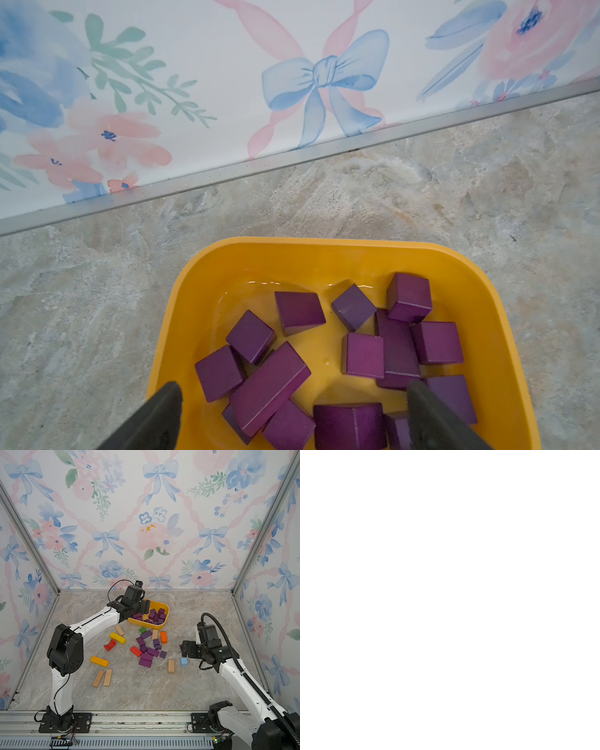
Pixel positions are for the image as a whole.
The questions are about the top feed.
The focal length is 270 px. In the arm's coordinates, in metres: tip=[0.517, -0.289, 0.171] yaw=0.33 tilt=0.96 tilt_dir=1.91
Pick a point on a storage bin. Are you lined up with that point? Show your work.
Storage bin: at (331, 247)
Where the gripper would land if lowered vertically: (298, 392)
Offset right in the picture ≈ 0.028 m
Offset up in the picture ≈ 0.096 m
Picture right, in the arm's axes = (cos(yaw), sin(yaw)) = (cos(0.33), sin(0.33)) = (0.946, 0.324)
Picture up, in the arm's axes = (-sin(yaw), cos(yaw)) = (-0.324, 0.946)
Move = offset right × picture right + offset up × picture up = 0.028 × (0.946, 0.324) + 0.096 × (-0.324, 0.946) = (-0.005, 0.100) m
Target = tip + move = (0.517, -0.289) + (-0.005, 0.100) = (0.512, -0.189) m
Distance to move = √((-0.005)² + 0.100²) = 0.100 m
Lined up (within 0.02 m)? 0.100 ≥ 0.02, so no
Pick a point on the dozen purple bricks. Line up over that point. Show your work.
Dozen purple bricks: at (408, 296)
Where the gripper would land if lowered vertically: (298, 392)
Offset right in the picture ≈ 0.094 m
Offset up in the picture ≈ 0.066 m
Picture right, in the arm's axes = (cos(yaw), sin(yaw)) = (cos(0.33), sin(0.33)) = (0.946, 0.324)
Picture up, in the arm's axes = (-sin(yaw), cos(yaw)) = (-0.324, 0.946)
Move = offset right × picture right + offset up × picture up = 0.094 × (0.946, 0.324) + 0.066 × (-0.324, 0.946) = (0.068, 0.093) m
Target = tip + move = (0.517, -0.289) + (0.068, 0.093) = (0.585, -0.196) m
Distance to move = √(0.068² + 0.093²) = 0.115 m
Lined up already (within 0.02 m)? 0.115 ≥ 0.02, so no
